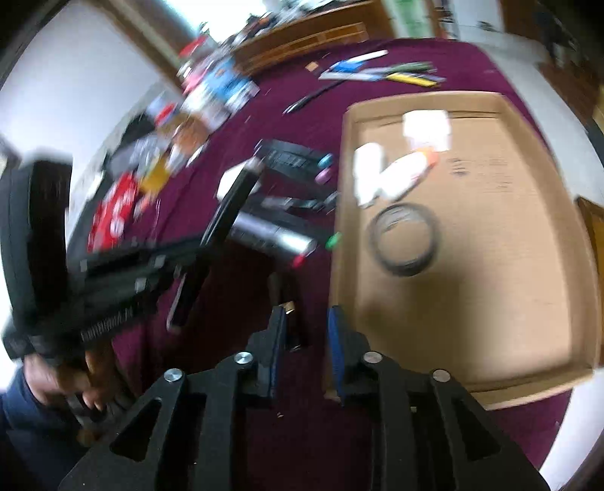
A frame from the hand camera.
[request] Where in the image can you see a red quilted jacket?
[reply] I don't see any red quilted jacket in this image.
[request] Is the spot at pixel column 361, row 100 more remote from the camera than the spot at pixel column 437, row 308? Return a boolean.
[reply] True
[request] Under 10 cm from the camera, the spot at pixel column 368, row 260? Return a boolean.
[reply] False
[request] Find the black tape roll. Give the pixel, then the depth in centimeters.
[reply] column 404, row 241, 17.8 cm
